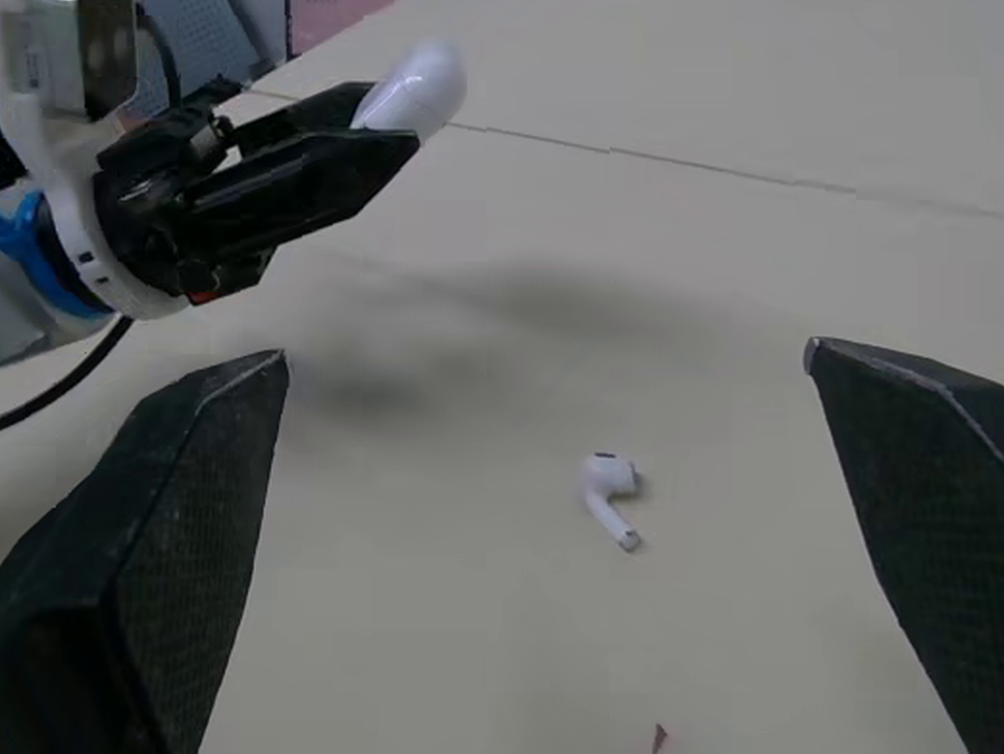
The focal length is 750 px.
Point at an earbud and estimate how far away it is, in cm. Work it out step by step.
Pixel: (420, 95)
Edge pixels: (390, 73), (443, 126)
Span in the image = sqrt((443 - 390)^2 + (126 - 73)^2) = 75 px
Physical span ≈ 2.4 cm
Distance = focal length * physical span / span in the image = 750 * 2.4 / 75 = 24.0 cm
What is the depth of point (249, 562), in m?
0.087
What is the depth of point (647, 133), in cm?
42.1
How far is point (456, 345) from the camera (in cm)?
32.2
